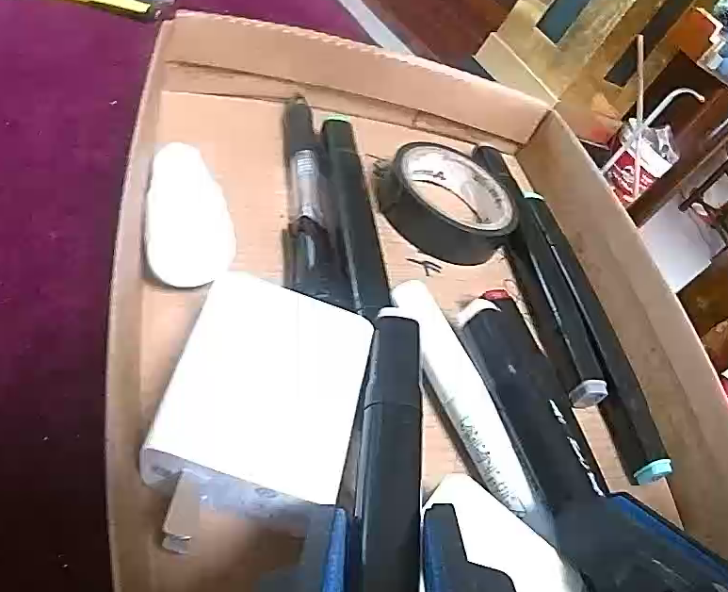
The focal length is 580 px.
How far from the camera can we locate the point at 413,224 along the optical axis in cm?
22.6

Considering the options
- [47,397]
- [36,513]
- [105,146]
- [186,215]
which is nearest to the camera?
[36,513]

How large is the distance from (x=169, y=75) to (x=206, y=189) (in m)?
0.10

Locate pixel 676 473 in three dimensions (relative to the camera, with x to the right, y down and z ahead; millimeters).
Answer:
(126, 68, 202)

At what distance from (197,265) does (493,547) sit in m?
0.11

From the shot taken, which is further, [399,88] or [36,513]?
[399,88]

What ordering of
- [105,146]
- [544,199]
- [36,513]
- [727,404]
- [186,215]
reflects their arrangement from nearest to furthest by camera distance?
1. [36,513]
2. [186,215]
3. [727,404]
4. [105,146]
5. [544,199]

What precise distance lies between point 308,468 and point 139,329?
0.07m

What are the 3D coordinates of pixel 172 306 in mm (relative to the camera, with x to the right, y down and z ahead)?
(-58, 2, 171)

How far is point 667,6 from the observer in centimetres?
162.0

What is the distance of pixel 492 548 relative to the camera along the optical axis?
0.13m

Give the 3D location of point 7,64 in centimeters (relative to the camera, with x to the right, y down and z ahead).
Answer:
(-16.7, -11.5, 22.2)

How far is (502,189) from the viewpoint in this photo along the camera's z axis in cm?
25.2

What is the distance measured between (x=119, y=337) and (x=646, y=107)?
2.31m

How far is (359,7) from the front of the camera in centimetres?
259.0

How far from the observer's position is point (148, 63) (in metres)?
0.26

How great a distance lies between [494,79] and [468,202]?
6.646 ft

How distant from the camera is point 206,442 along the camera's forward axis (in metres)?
0.12

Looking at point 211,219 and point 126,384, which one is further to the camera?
point 211,219

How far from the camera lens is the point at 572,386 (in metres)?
0.20

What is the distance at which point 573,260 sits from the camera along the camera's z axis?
0.25 meters

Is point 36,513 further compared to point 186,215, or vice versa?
point 186,215

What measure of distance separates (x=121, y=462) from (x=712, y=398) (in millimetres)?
207
